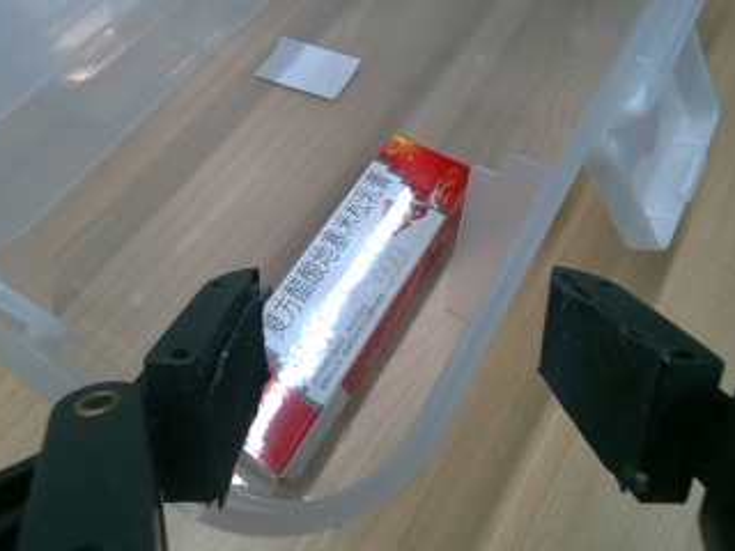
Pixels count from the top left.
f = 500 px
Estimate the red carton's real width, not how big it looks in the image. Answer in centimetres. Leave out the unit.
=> 4.4
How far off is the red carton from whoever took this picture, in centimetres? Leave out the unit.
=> 18.6
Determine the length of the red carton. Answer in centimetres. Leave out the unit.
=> 14.0
